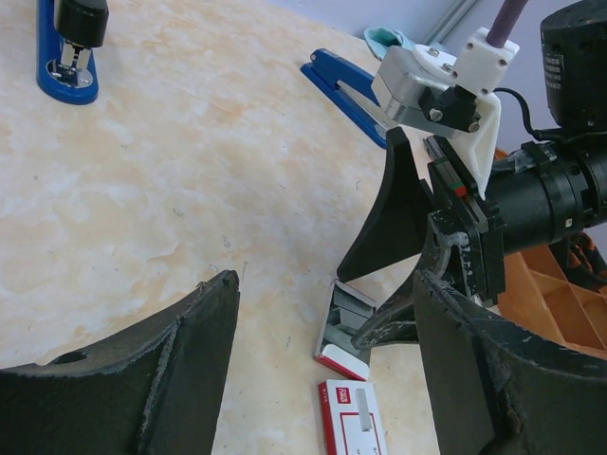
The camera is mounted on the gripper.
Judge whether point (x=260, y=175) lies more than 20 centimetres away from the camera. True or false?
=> true
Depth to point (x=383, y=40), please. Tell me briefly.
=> 76.7 centimetres, roughly.
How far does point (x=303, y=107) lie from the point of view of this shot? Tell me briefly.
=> 46.8 centimetres from the camera.
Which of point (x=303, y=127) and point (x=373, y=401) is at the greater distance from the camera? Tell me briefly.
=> Point (x=303, y=127) is more distant.
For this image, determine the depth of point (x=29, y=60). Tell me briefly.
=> Approximately 29.4 centimetres.
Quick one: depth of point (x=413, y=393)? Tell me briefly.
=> Maybe 30.1 centimetres.
